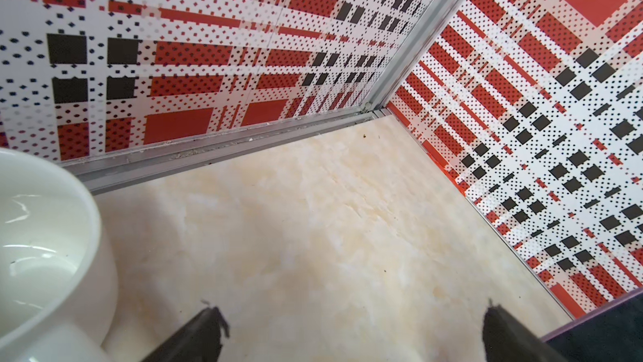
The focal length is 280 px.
[INFO] sideways alignment to the white mug: Left: 0.172 m.
[INFO] forward reach from the jaw tips to the white mug: 0.054 m.
